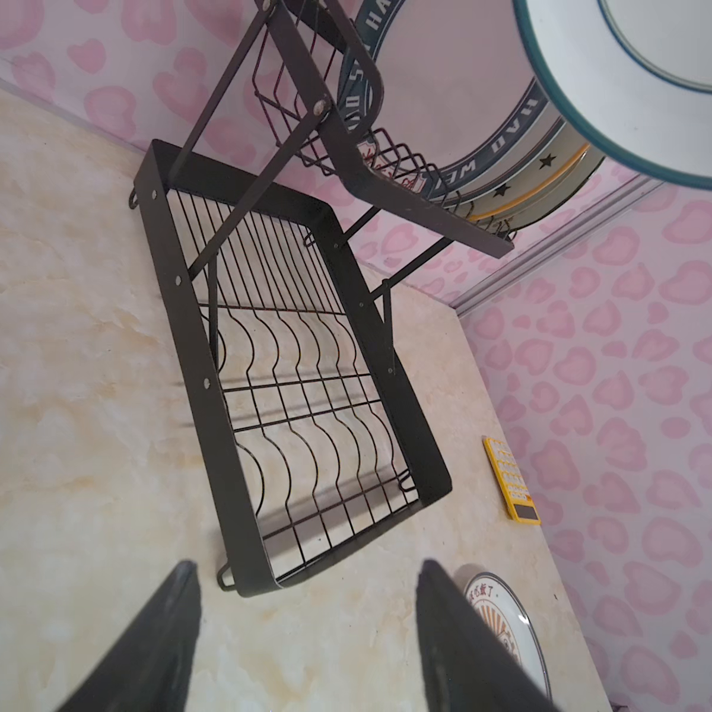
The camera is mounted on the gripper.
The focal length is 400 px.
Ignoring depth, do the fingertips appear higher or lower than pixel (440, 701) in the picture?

In the picture, the fingertips appear higher than pixel (440, 701).

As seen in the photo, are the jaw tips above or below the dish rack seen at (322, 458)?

The jaw tips appear below the dish rack seen at (322, 458) in the photo.

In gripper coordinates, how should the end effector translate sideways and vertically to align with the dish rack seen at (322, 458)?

To center the dish rack seen at (322, 458) on the tool axis, the gripper moves 2.3 cm right and 20.2 cm down.

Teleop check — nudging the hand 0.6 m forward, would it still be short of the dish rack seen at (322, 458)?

Nope

